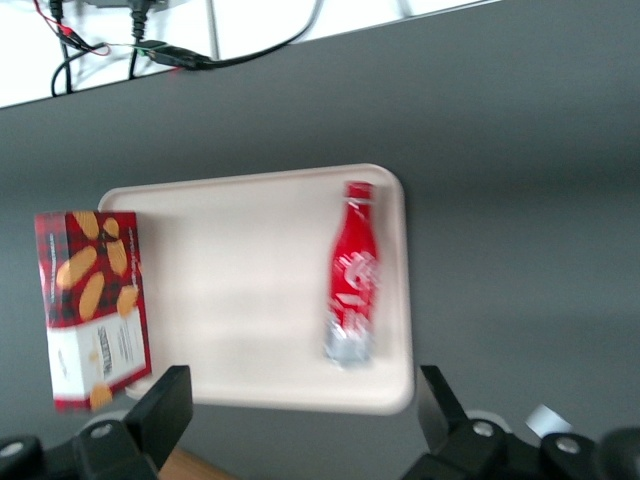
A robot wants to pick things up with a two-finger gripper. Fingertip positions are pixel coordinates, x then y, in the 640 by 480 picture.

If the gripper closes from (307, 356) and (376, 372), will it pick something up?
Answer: No

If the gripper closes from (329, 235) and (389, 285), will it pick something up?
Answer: Yes

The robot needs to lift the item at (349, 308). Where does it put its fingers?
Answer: [[324, 268], [389, 272]]

